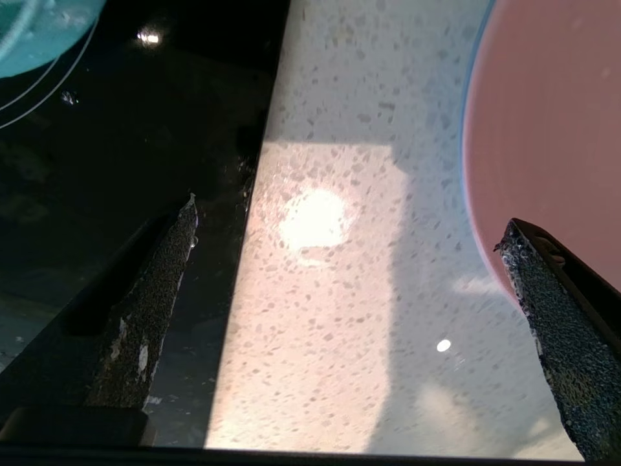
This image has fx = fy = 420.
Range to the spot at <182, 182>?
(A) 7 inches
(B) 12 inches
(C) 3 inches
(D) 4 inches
A
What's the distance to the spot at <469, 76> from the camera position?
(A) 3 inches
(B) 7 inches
B
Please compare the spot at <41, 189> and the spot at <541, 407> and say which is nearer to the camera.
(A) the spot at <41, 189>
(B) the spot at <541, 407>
A
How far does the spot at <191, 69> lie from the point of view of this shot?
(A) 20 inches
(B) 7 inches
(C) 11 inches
B
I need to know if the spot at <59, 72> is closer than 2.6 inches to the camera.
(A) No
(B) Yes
A
